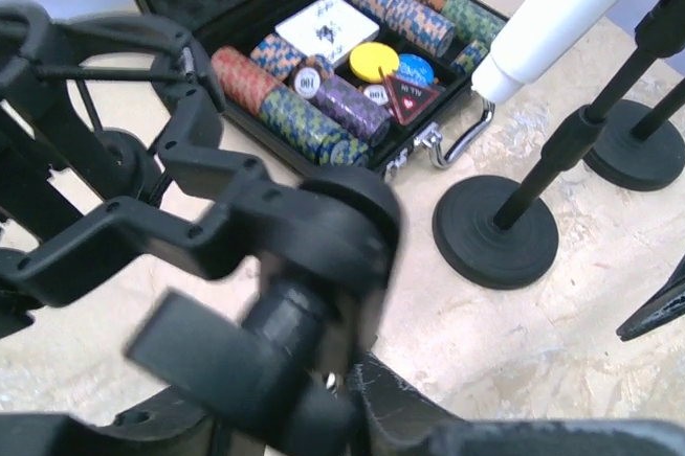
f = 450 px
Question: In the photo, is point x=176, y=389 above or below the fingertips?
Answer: below

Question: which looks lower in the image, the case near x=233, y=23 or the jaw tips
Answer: the jaw tips

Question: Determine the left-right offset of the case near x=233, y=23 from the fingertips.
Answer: 83 millimetres to the left

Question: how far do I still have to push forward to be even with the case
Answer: 380 millimetres

